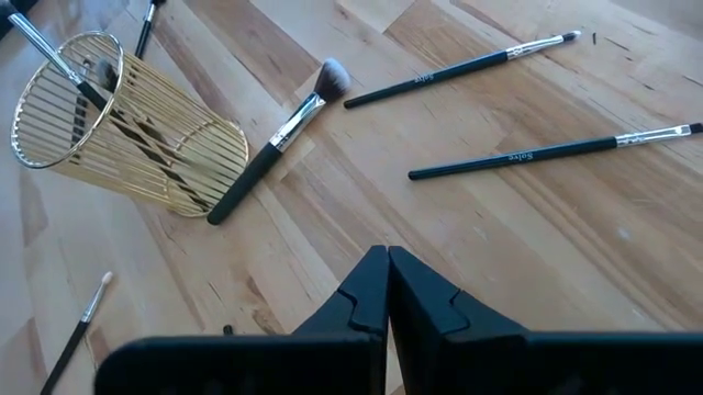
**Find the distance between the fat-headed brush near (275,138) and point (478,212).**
5.5 inches

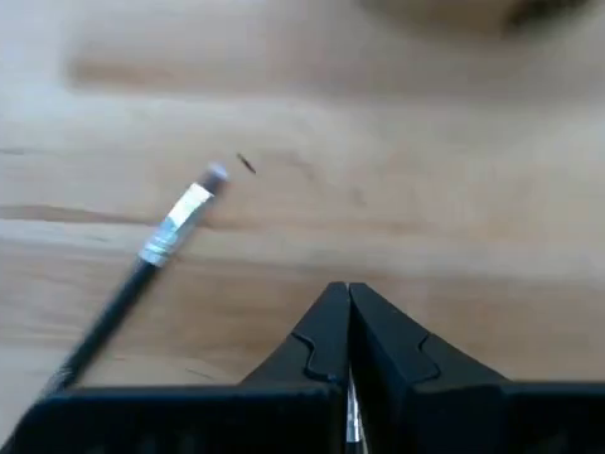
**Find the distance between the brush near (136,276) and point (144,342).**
0.9 inches

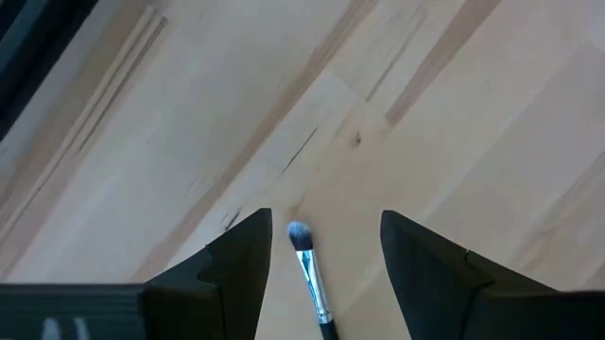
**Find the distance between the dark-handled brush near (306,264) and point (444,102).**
3.9 inches

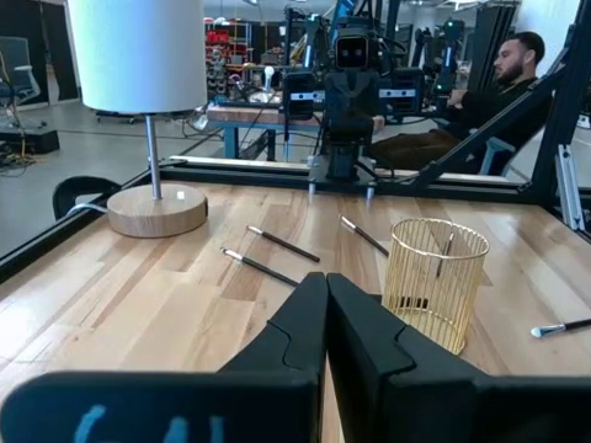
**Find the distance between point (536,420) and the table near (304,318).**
1.8 inches

